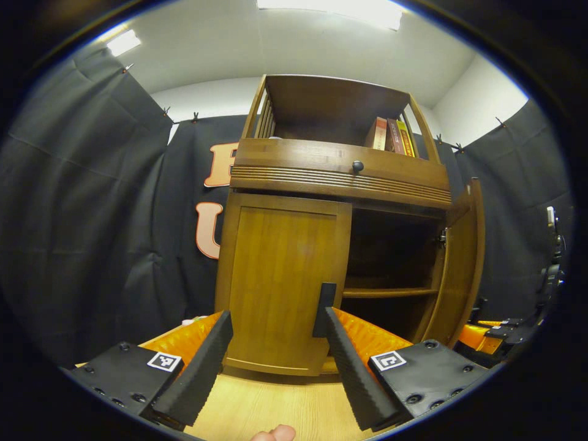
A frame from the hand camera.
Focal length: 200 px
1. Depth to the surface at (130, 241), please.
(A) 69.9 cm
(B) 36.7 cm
A
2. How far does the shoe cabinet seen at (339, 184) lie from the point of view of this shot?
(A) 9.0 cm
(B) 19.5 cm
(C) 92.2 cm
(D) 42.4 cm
D
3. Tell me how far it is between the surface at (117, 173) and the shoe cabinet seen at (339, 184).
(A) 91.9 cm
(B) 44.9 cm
A
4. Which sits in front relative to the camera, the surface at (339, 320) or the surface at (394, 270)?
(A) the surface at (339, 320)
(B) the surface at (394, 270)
A
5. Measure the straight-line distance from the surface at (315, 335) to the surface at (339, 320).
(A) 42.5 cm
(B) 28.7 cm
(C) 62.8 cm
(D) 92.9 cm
B
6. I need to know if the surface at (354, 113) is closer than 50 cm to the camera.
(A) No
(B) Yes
A
